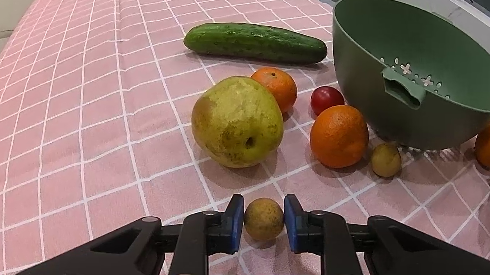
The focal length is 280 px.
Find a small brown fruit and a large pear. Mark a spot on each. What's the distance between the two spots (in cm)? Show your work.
Small brown fruit: pixel (264, 218), depth: about 14.0 cm
Large pear: pixel (237, 122), depth: about 16.5 cm
Offset in the image plane: about 5.4 cm
Depth offset = 16.5 - 14.0 = 2.5 cm
Distance = sqrt(offset in the image plane^2 + depth offset^2) = sqrt(5.4^2 + 2.5^2) = 6.0 cm
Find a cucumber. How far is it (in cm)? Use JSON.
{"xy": [255, 43], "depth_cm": 28.2}
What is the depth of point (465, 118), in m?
0.163
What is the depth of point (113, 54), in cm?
30.0
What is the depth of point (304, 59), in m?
0.292
